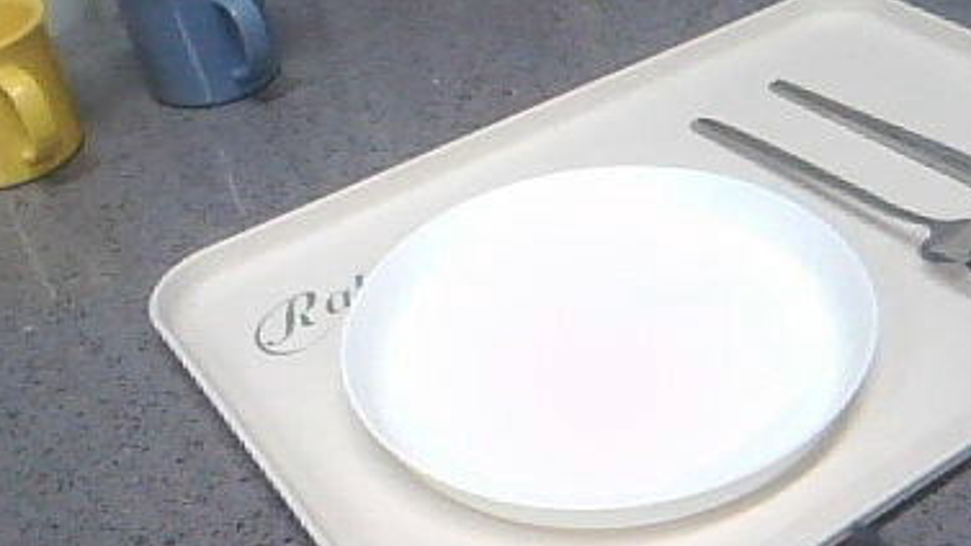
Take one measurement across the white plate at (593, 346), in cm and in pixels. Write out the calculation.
Physical size: about 18.0 cm
Opposite edges: (342, 373), (873, 320)
Apparent size = sqrt((873 - 342)^2 + (373 - 320)^2) = 534 px
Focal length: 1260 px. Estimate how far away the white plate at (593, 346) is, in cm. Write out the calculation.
Distance from the camera = focal length * physical size / apparent size = 1260 * 18.0 / 534 = 42.5 cm
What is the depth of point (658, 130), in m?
0.566
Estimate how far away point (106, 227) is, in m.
0.552
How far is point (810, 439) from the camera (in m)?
0.388
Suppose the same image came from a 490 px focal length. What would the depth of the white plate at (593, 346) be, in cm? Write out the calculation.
Distance from the camera = focal length * physical size / apparent size = 490 * 18.0 / 534 = 16.5 cm
